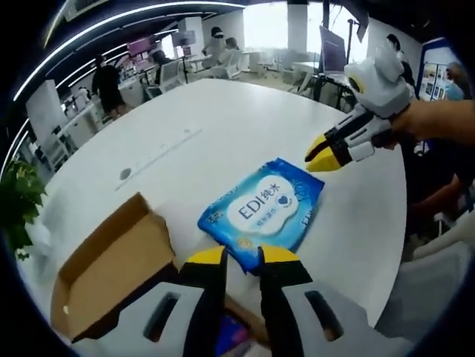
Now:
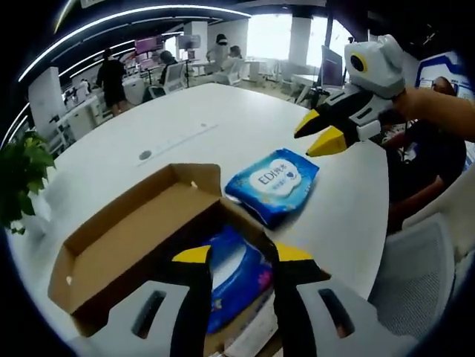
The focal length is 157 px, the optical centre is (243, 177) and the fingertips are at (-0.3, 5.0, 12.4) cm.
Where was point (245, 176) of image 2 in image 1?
[221, 207]
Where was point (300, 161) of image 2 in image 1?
[299, 176]
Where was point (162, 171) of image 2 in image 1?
[130, 202]
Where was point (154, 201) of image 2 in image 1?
[126, 236]
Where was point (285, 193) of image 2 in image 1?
[274, 229]
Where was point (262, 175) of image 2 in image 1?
[244, 205]
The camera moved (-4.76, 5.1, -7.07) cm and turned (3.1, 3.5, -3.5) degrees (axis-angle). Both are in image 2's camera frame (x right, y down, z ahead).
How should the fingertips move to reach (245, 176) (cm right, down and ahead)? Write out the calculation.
Match in image 1: (221, 207)
Lens distortion: small
Without the rotation = (221, 207) rotated by (-3.1, -3.5, 3.5) degrees = (209, 215)
Shift in y = 215 - 176 = 39 px
Pixels from centre = 215 - 177 = 38 px
Depth = (focal length * move down - pixels from centre * move ahead) / shift = (157 * 5.1 - 38 * (-7.07)) / 39 = (800.7 - (-268.66)) / 39 = 1069.36 / 39 = 27.4 cm
Right of the camera = (x - centre x) * depth / focal length = (245 - 243) * 27.4 / 157 = 0.3 cm
Down from the camera = (y - centre y) * depth / focal length = (176 - 177) * 27.4 / 157 = -0.2 cm
From the fingertips = (right, down, depth) - fingertips = (0.3, -0.2, 27.4) - (-0.3, 5.0, 12.4) = (0.6, -5.2, 15.0) cm
Is that point where the fingertips would close? no
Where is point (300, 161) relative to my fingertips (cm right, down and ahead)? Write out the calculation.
Match in image 1: (299, 176)
Lens distortion: small
Without the rotation = (299, 176) rotated by (-3.1, -3.5, 3.5) degrees = (288, 188)
Shift in y = 188 - 161 = 27 px
Pixels from centre = 188 - 177 = 11 px
Depth = (focal length * move down - pixels from centre * move ahead) / shift = (157 * 5.1 - 11 * (-7.07)) / 27 = (800.7 - (-77.77)) / 27 = 878.47 / 27 = 32.5 cm
Right of the camera ≈ 12.6 cm
Down from the camera ≈ -3.6 cm
From the fingertips = (right, down, depth) - fingertips = (12.6, -3.6, 32.5) - (-0.3, 5.0, 12.4) = (12.9, -8.6, 20.1) cm
Is that point where the fingertips would close? no
